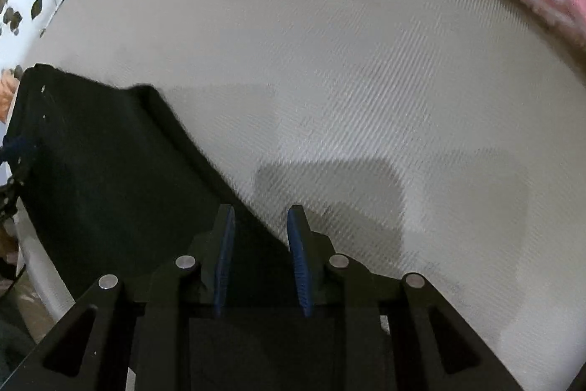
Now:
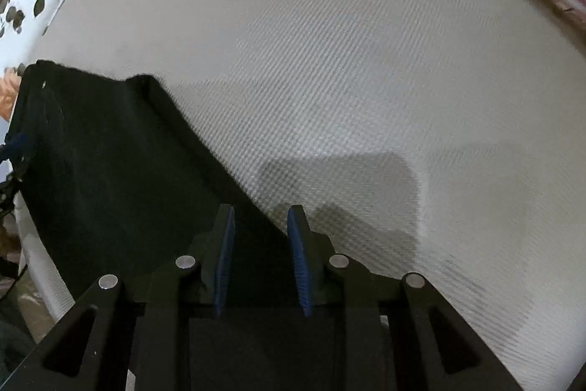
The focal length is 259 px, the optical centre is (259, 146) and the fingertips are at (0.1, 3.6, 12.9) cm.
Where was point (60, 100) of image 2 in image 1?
[59, 103]
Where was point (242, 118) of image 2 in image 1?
[239, 123]
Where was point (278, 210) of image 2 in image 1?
[272, 213]
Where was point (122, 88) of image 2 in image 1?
[122, 94]
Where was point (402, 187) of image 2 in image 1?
[399, 189]
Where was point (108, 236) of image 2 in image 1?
[110, 236]
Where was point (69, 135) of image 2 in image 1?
[69, 137]
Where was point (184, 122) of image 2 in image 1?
[181, 130]
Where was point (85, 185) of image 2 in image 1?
[84, 188]
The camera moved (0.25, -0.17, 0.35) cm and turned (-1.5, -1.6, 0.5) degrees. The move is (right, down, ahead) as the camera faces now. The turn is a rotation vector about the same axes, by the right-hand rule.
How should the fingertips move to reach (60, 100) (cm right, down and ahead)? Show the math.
Match in image 1: (59, 103)
Lens distortion: too large to triangulate
Depth ≈ 22.8 cm
Right of the camera ≈ -22.8 cm
Down from the camera ≈ -5.2 cm
Offset = (right, down, depth) − fingertips = (-22.8, -5.2, 22.8) − (0.1, 3.6, 12.9) = (-22.9, -8.8, 9.9) cm
Between the fingers? no
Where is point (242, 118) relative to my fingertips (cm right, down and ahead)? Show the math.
Match in image 1: (239, 123)
Lens distortion: small
With the camera's turn undone = (239, 123) rotated by (1.5, 1.6, -0.5) degrees = (246, 116)
Parallax in x = 246 − 242 = 4 px, too small to triangulate
Depth ≈ 16.6 cm
Right of the camera = (x − centre x) × depth ÷ focal length = (242 − 259) × 16.6 ÷ 259 = -1.1 cm
Down from the camera = (y − centre y) × depth ÷ focal length = (118 − 146) × 16.6 ÷ 259 = -1.8 cm
Offset = (right, down, depth) − fingertips = (-1.1, -1.8, 16.6) − (0.1, 3.6, 12.9) = (-1.2, -5.4, 3.7) cm
Between the fingers? no
